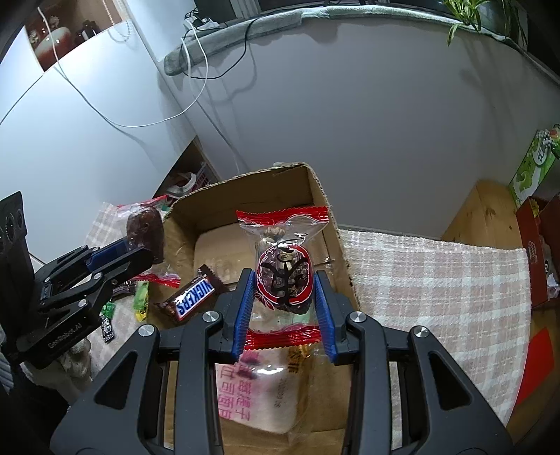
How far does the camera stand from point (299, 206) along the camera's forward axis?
247 millimetres

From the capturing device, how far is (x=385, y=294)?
17.5 centimetres

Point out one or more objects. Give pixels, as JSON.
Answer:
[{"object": "cardboard box", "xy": [325, 224]}]

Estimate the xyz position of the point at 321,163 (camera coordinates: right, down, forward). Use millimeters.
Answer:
(125, -178, 646)

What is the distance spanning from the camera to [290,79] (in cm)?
43.9

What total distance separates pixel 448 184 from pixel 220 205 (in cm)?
66.5

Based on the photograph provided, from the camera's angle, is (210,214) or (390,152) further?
(390,152)

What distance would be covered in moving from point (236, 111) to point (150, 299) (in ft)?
1.850

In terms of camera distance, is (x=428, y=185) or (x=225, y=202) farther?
(x=428, y=185)

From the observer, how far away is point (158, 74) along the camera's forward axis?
0.467 metres

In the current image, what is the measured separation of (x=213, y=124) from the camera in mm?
636

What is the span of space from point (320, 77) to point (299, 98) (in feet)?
0.272

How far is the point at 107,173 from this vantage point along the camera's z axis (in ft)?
1.344

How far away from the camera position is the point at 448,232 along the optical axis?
25.96 inches

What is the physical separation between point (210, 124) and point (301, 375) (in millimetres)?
712

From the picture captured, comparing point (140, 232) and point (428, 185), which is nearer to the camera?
point (140, 232)

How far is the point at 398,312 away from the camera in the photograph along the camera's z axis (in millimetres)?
162

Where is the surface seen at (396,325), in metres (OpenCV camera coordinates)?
(0.103, 0.094, 0.156)
